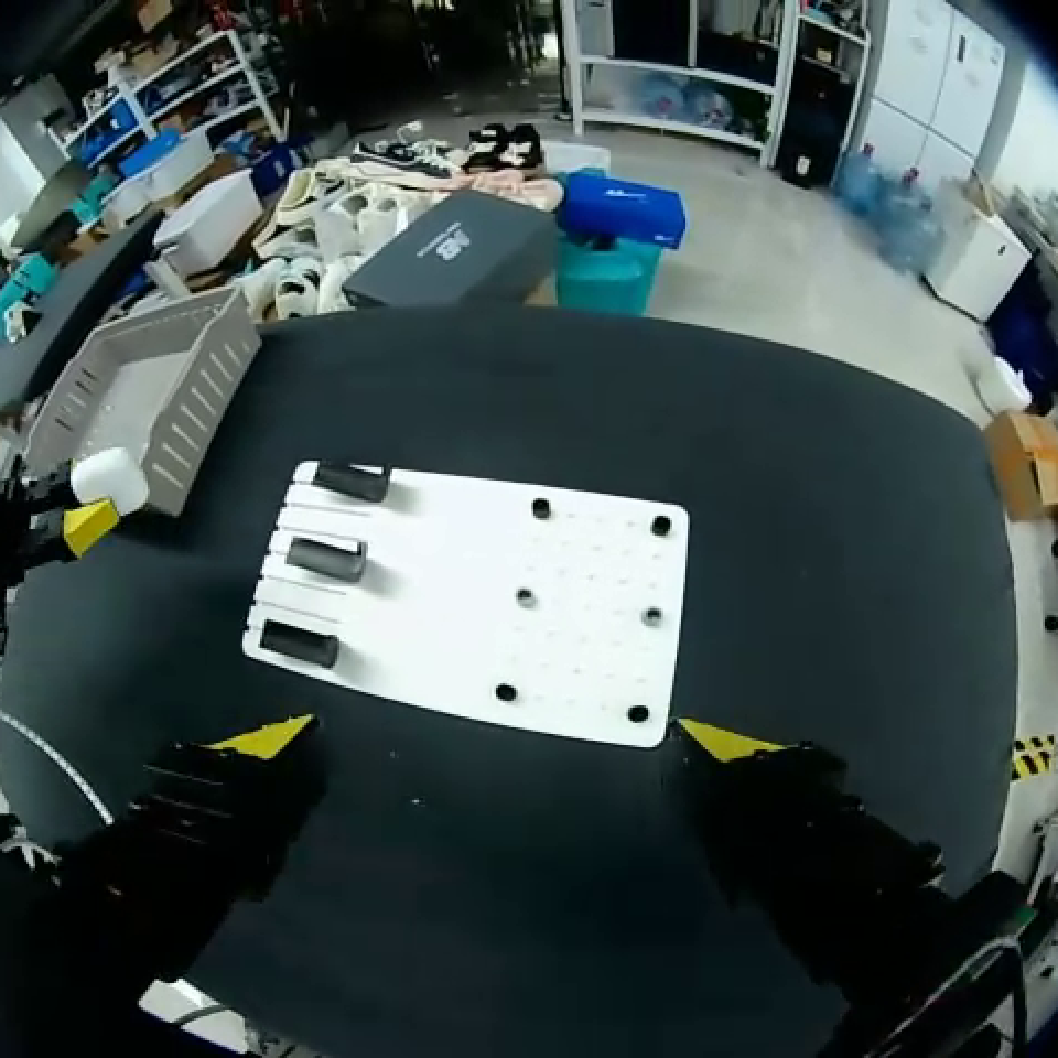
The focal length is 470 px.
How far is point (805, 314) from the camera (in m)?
1.27
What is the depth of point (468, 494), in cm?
32.0
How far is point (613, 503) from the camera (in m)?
0.30
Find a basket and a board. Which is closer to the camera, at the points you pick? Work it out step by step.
Basket: pixel (148, 389), depth ~ 44.7 cm
Board: pixel (510, 552), depth ~ 30.3 cm
Comparison: 30.3 < 44.7
Answer: board
